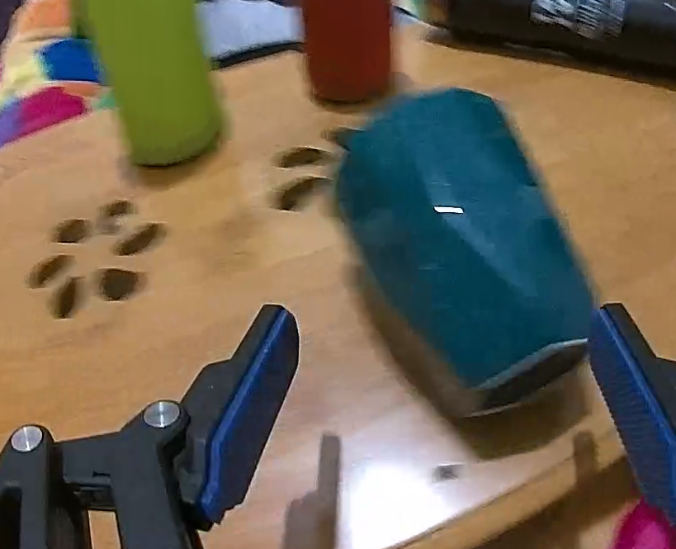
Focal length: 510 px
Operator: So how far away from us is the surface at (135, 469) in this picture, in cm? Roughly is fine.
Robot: 7 cm
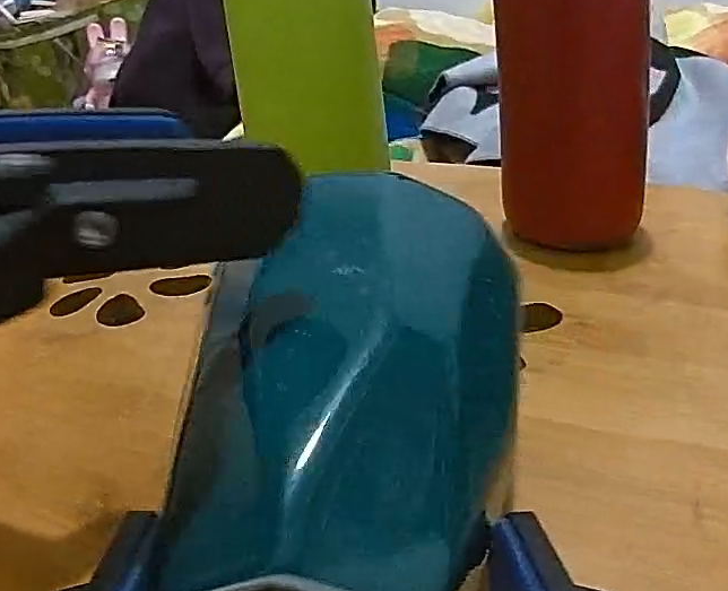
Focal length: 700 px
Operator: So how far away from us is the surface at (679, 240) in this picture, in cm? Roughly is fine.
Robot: 28 cm
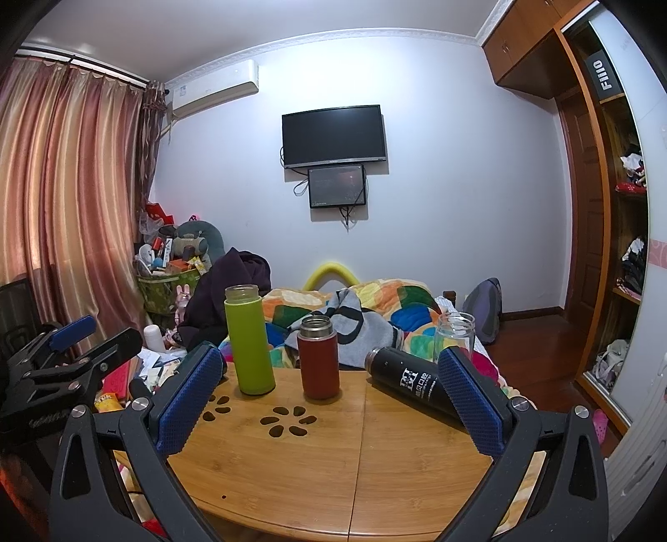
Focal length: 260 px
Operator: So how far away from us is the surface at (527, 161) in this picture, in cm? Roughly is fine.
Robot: 147 cm
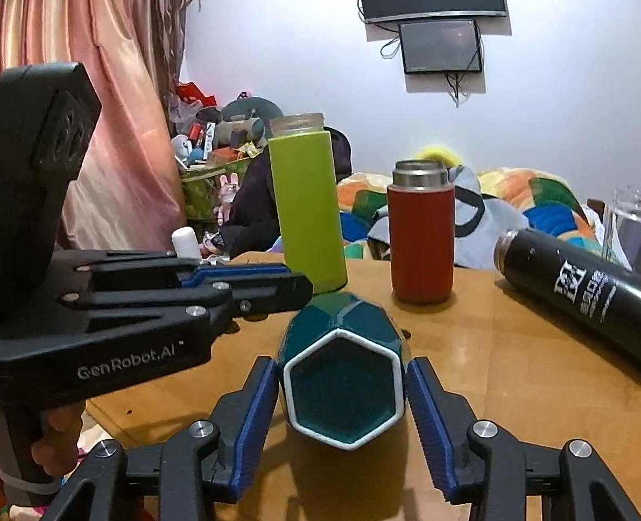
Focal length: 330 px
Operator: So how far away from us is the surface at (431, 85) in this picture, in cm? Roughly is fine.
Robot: 149 cm
